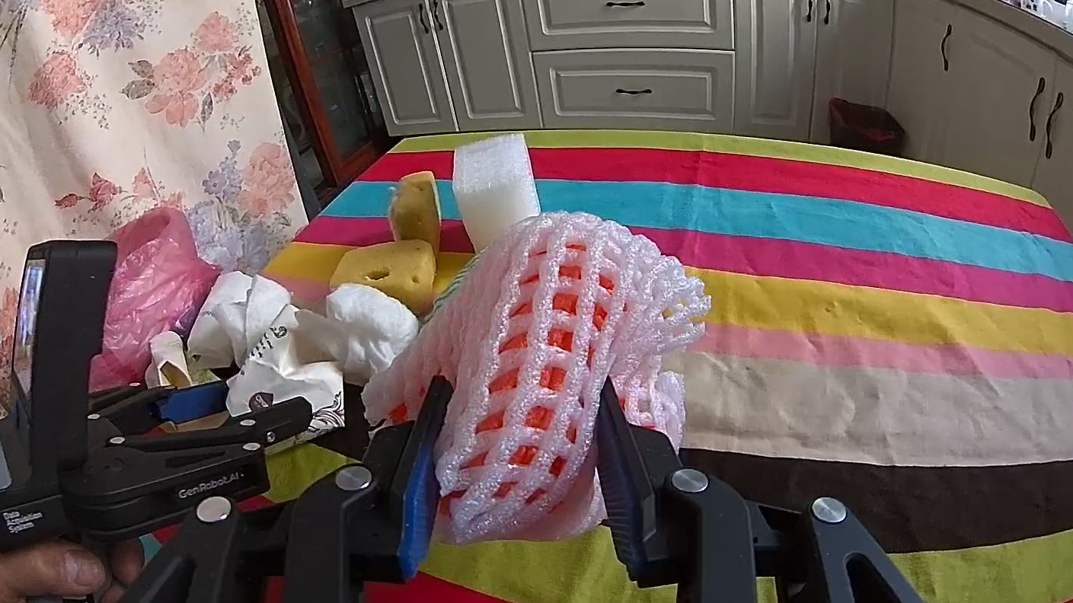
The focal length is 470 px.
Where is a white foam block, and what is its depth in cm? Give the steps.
Location: (492, 170)
Edges: (456, 202), (534, 182)
Span in pixels = √((534 − 456)² + (202 − 182)²) = 81 px
Physical span ≈ 5.2 cm
Distance = focal length × physical span ÷ span in pixels = 470 × 5.2 ÷ 81 = 30.2 cm
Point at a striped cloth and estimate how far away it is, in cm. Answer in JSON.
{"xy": [911, 349], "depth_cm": 20.3}
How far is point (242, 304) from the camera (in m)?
0.278
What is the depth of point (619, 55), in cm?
152.0
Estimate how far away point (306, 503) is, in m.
0.067
